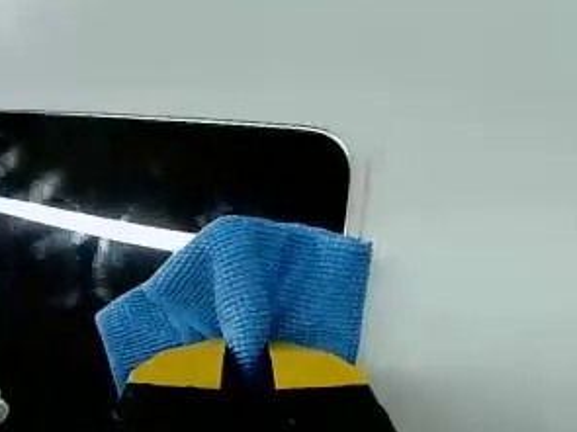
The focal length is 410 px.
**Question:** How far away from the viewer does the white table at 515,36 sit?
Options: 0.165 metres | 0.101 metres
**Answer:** 0.165 metres

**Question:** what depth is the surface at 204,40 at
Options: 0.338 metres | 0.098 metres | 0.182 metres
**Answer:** 0.182 metres

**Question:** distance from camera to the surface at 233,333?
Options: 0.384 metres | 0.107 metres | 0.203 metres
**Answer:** 0.107 metres

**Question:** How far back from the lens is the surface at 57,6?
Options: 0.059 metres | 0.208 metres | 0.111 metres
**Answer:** 0.208 metres

